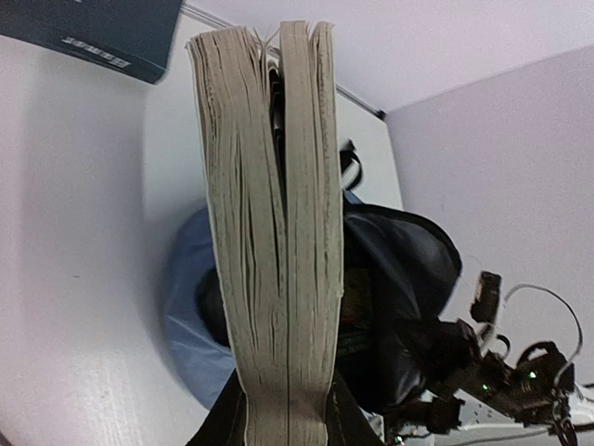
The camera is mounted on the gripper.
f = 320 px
Question: Find the real distance, not the image one, between point <265, 164> and point <69, 281>. In mm, please.
Answer: 262 millimetres

Question: Depth estimate for point <218, 114>, please. In mm, please.
Answer: 78 millimetres

Question: What depth would a depth sensor at the camera report for point <208, 356> in mm?
Answer: 305 millimetres

Question: which is deeper point <445, 253> or point <69, 281>
Answer: point <445, 253>

Question: Answer this for the image: point <265, 164> closer to the camera than point <217, 354>? Yes or no?
Answer: yes

Question: Could you tell me how far apart point <445, 253> and point <218, 114> really are in mm?
Answer: 322 millimetres

Question: What's the depth of point <144, 310> in this frame in mm?
Answer: 286 millimetres

